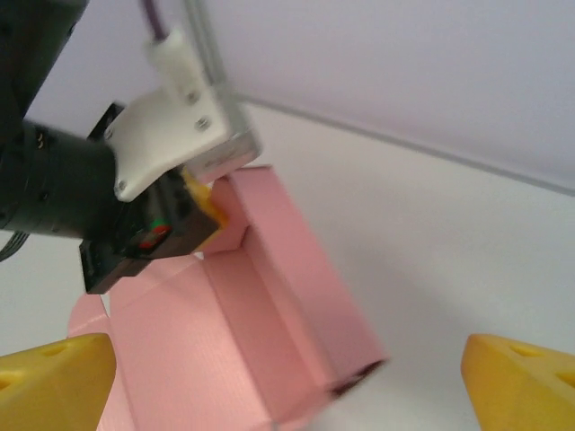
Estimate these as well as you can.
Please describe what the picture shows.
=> The picture shows an open pink box on a pale surface, with a black and white robotic device reaching over its edge and yellow gripper fingers visible at the lower corners.
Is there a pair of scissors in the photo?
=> No, there is no pair of scissors in view.
Determine whether the paper box at (269, 305) is within 13 cm of the end-effector fingertips. (yes/no)
=> No.
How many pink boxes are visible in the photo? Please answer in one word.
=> One
